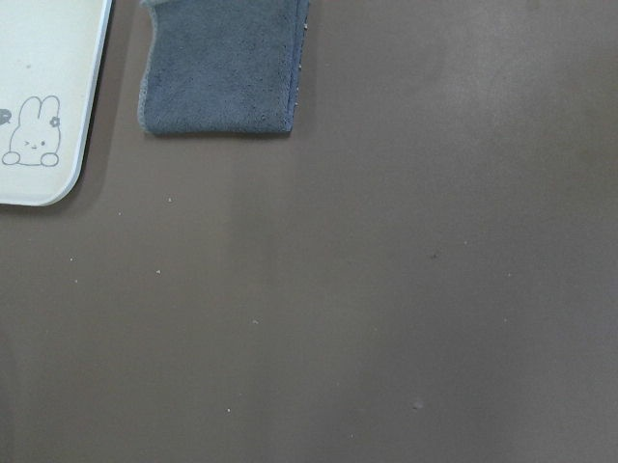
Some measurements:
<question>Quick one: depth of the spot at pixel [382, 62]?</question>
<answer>around 12.6 inches</answer>
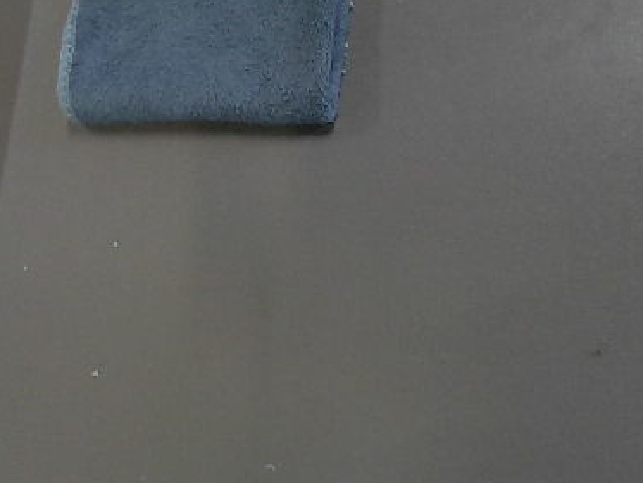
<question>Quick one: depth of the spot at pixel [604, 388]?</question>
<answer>around 11.0 inches</answer>
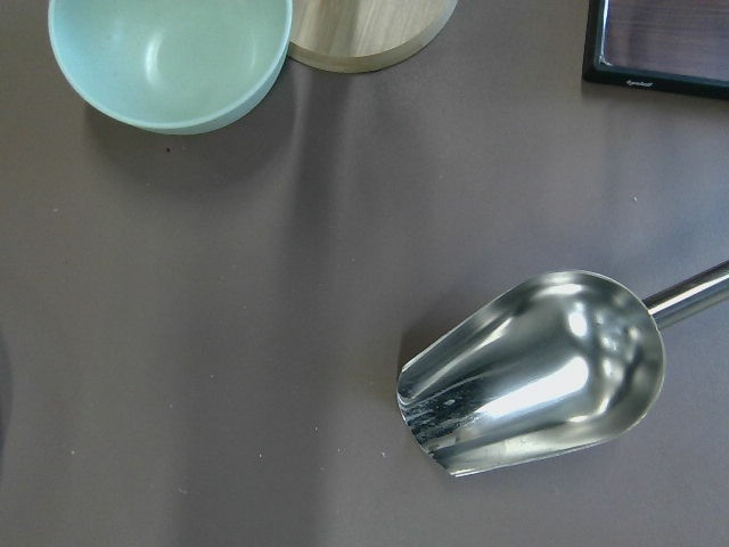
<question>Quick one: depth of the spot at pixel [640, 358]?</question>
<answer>around 11.3 inches</answer>
